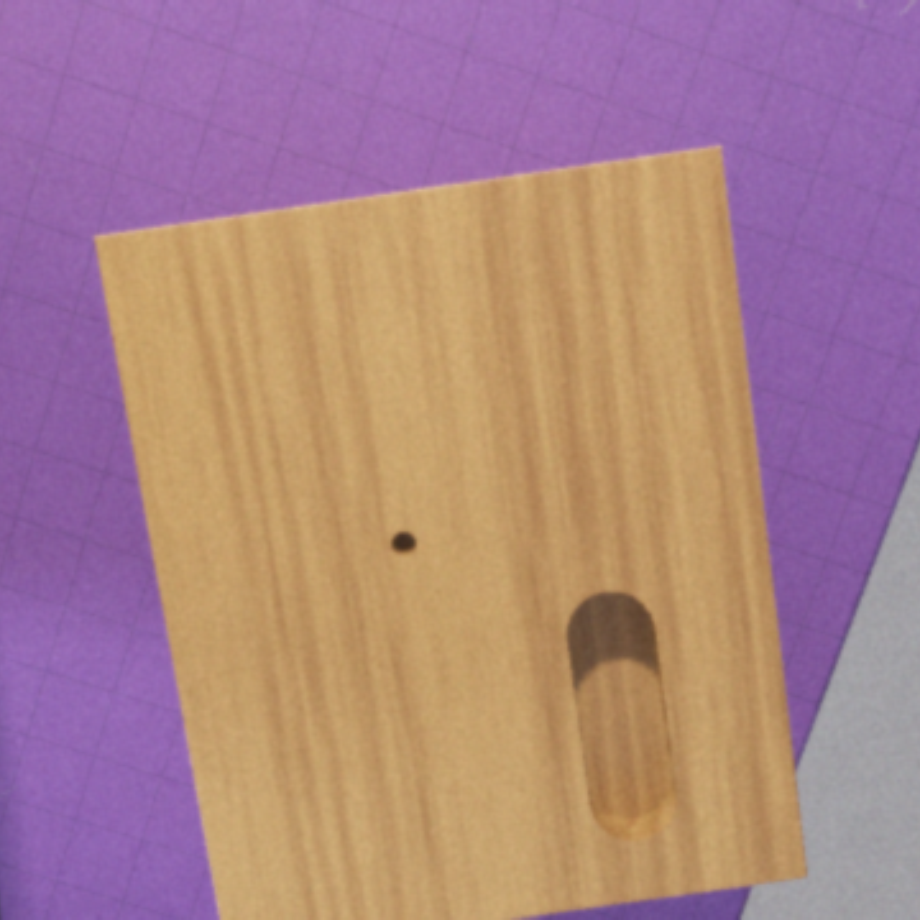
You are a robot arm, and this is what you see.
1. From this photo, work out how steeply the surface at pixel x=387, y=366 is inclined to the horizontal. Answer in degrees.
0°
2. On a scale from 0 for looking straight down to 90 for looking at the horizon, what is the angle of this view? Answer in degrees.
8°
